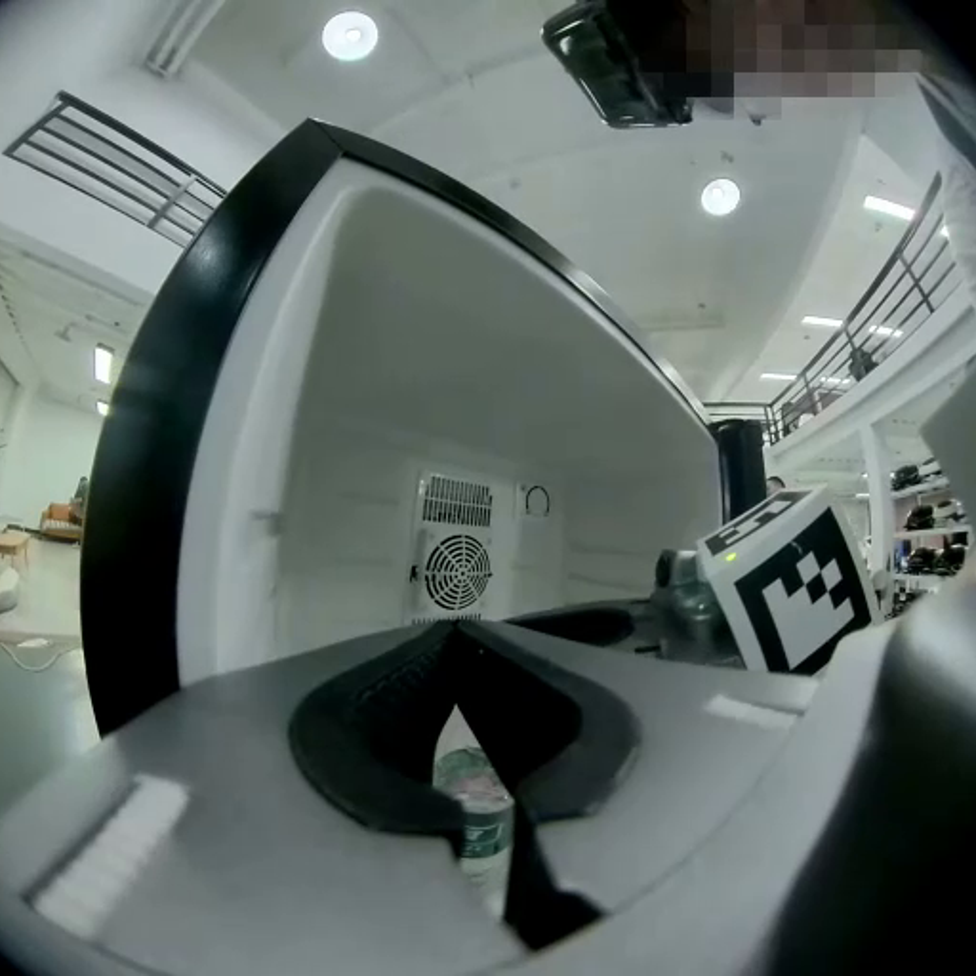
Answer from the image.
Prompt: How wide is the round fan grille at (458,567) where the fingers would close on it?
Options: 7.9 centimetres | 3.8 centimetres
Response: 7.9 centimetres

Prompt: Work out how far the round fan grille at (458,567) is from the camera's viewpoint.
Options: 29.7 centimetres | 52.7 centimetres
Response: 29.7 centimetres

